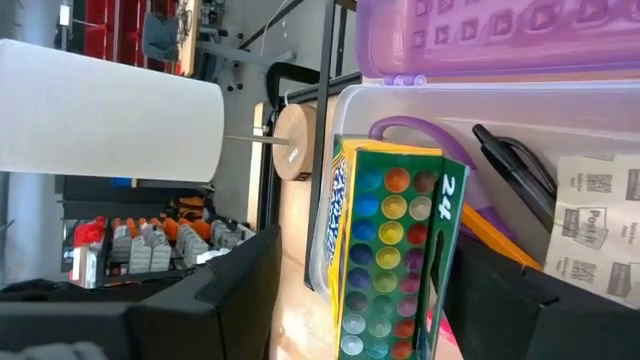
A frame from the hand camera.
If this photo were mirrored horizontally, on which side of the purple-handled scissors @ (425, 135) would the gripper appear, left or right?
Right.
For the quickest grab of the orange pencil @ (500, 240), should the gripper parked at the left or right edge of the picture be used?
Right.
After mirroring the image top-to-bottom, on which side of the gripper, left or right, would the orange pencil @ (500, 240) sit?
Right.
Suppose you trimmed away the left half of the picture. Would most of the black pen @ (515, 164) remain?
Yes.
